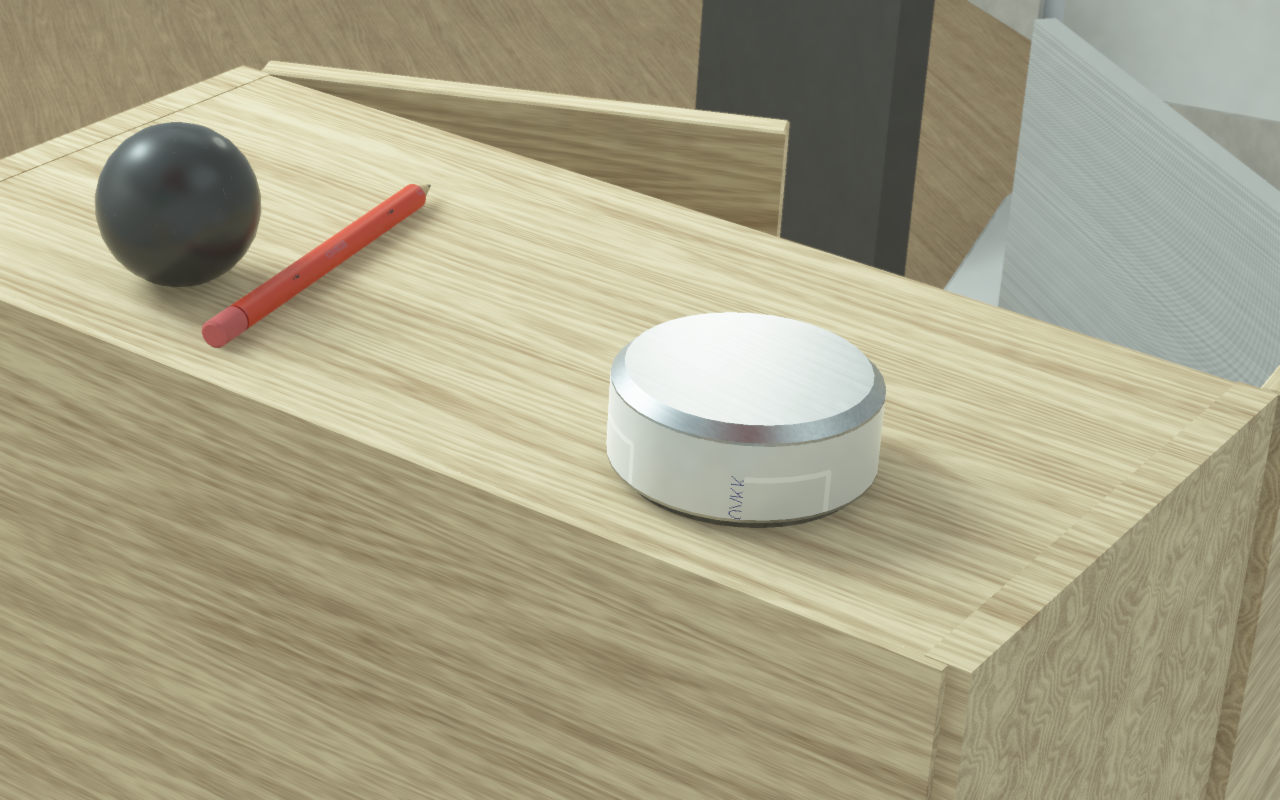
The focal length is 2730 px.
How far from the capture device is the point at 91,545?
0.95m

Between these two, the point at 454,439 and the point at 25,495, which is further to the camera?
the point at 25,495

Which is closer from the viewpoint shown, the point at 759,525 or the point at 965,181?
the point at 759,525

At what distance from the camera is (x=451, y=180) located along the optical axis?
104.8 centimetres

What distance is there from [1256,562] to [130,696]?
0.40 metres

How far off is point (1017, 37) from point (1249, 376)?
12.421ft

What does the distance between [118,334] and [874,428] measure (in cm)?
26.2

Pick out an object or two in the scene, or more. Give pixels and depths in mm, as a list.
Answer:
- pen [312,266]: 952 mm
- ball [178,204]: 914 mm

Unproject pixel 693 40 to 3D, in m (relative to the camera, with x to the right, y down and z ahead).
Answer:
(0.110, -0.740, 5.626)

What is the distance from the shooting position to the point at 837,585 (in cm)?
79.6

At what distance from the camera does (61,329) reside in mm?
920

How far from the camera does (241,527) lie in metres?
0.90

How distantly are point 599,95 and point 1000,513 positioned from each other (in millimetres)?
4526

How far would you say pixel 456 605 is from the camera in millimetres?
859

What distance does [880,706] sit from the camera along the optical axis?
2.544 feet

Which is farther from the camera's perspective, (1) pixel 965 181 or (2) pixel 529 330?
(1) pixel 965 181

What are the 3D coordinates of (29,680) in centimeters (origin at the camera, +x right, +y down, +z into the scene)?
(-22.4, 10.3, 100.1)

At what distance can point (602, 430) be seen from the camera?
0.87 meters
